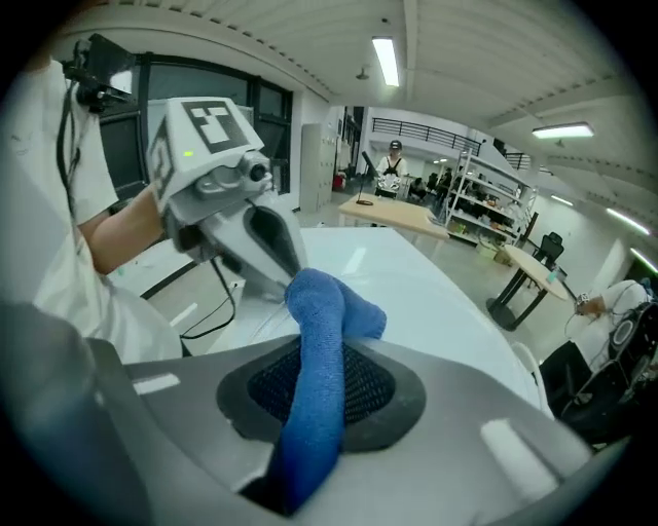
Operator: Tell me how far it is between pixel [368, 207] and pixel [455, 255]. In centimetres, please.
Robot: Close to 214.2 centimetres.
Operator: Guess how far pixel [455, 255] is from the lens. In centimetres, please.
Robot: About 232.1 centimetres from the camera.
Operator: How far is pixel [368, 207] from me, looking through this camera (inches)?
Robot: The camera is 57.9 inches from pixel [368, 207].
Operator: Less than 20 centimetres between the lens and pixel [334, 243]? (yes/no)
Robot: No
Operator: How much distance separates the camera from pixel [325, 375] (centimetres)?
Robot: That's 6.4 centimetres.
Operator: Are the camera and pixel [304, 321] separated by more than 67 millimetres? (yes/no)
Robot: Yes
